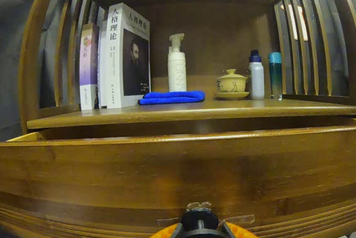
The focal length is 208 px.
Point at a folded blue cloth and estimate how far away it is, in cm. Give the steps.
Pixel: (171, 97)
Endpoints: (140, 99), (204, 95)
Size in the image = sqrt((204 - 140)^2 + (99 - 95)^2) = 64 px
Real size ≈ 14.1 cm
Distance = focal length * real size / size in the image = 208 * 14.1 / 64 = 45.8 cm
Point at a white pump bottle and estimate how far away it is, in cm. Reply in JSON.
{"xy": [176, 63], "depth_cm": 46.2}
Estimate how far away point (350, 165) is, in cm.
14.2
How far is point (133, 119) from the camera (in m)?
0.249
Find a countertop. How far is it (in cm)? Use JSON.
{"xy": [196, 111], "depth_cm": 25.5}
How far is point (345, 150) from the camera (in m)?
0.138
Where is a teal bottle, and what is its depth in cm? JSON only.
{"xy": [275, 76], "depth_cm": 49.6}
